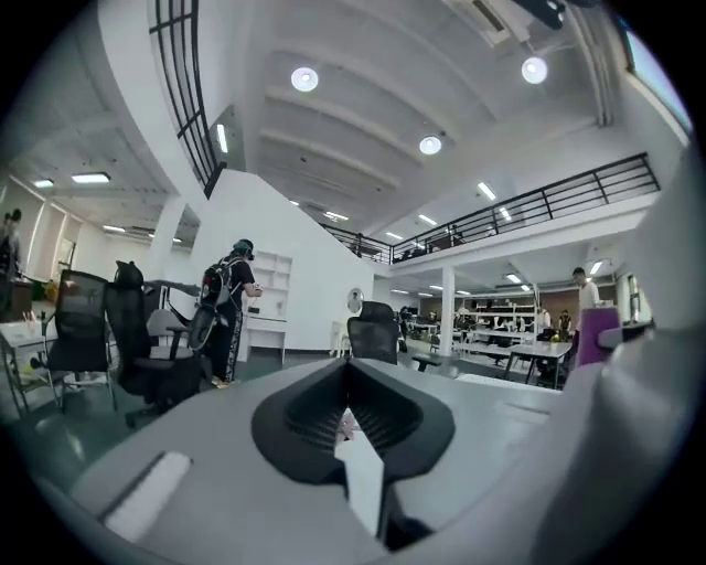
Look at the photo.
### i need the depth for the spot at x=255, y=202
303.2 cm.

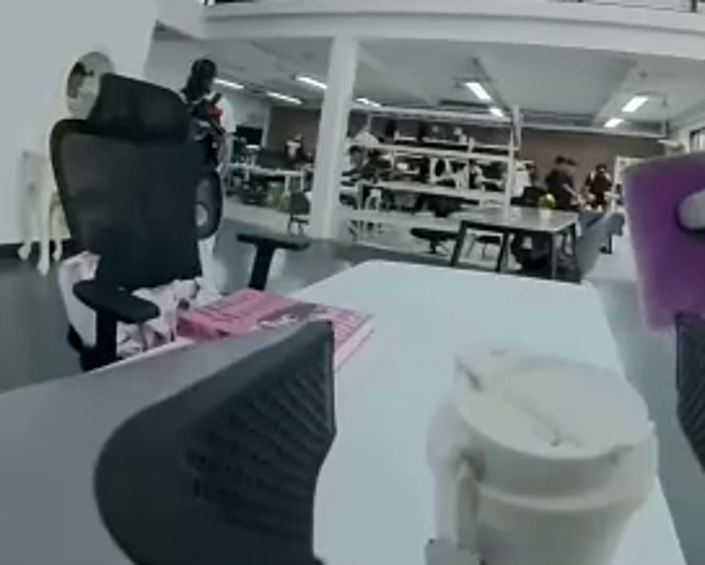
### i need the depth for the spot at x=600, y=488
10.6 cm.

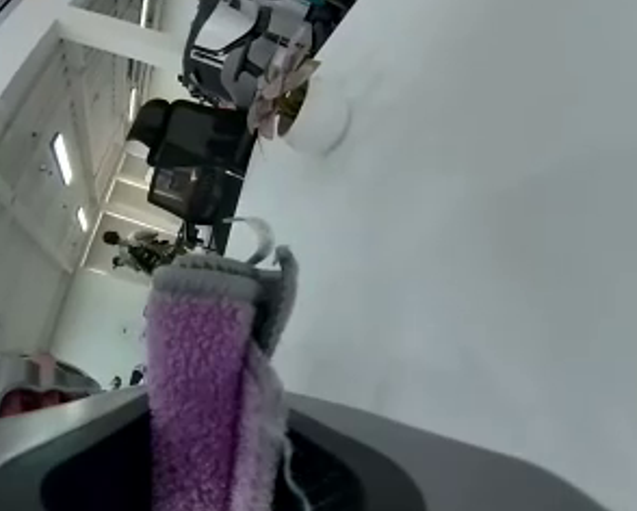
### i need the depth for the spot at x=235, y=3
187.4 cm.

